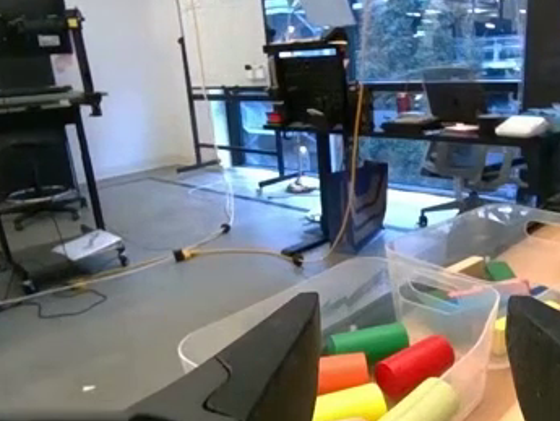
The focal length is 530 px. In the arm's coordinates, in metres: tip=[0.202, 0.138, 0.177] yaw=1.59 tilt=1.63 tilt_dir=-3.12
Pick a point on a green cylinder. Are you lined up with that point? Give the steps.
Green cylinder: pixel (379, 340)
Where the gripper would land if lowered vertically: below the image
Gap right in the image: about -0.001 m
Gap up in the image: about 0.270 m
Image right, in the arm's axes = (cos(yaw), sin(yaw)) = (cos(1.59), sin(1.59)) = (-0.019, 1.000)
Image up, in the arm's axes = (-sin(yaw), cos(yaw)) = (-1.000, -0.019)
Move = gap right * image right + gap up * image up = -0.001 * (-0.019, 1.000) + 0.270 * (-1.000, -0.019) = (-0.270, -0.006) m
Goal = tip + move = (0.202, 0.138) + (-0.270, -0.006) = (-0.068, 0.132) m
Distance to move = sqrt((-0.270)^2 + (-0.006)^2) = 0.270 m
Lined up (within 0.02 m)? 0.270 >= 0.02, so no
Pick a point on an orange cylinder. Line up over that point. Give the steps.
Orange cylinder: pixel (343, 368)
Where the gripper would land if lowered vertically: below the image
Gap right in the image: about -0.028 m
Gap up in the image: about 0.235 m
Image right, in the arm's axes = (cos(yaw), sin(yaw)) = (cos(1.59), sin(1.59)) = (-0.019, 1.000)
Image up, in the arm's axes = (-sin(yaw), cos(yaw)) = (-1.000, -0.019)
Move = gap right * image right + gap up * image up = -0.028 * (-0.019, 1.000) + 0.235 * (-1.000, -0.019) = (-0.234, -0.032) m
Goal = tip + move = (0.202, 0.138) + (-0.234, -0.032) = (-0.032, 0.106) m
Distance to move = sqrt((-0.234)^2 + (-0.032)^2) = 0.236 m
Lined up before the move (within 0.02 m)? 0.236 >= 0.02, so no
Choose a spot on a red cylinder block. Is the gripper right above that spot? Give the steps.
Red cylinder block: pixel (422, 361)
Where the gripper would land if lowered vertically: below the image
Gap right in the image: about 0.031 m
Gap up in the image: about 0.244 m
Image right, in the arm's axes = (cos(yaw), sin(yaw)) = (cos(1.59), sin(1.59)) = (-0.019, 1.000)
Image up, in the arm's axes = (-sin(yaw), cos(yaw)) = (-1.000, -0.019)
Move = gap right * image right + gap up * image up = 0.031 * (-0.019, 1.000) + 0.244 * (-1.000, -0.019) = (-0.245, 0.026) m
Goal = tip + move = (0.202, 0.138) + (-0.245, 0.026) = (-0.043, 0.164) m
Distance to move = sqrt((-0.245)^2 + 0.026^2) = 0.246 m
Lined up (within 0.02 m)? 0.246 >= 0.02, so no
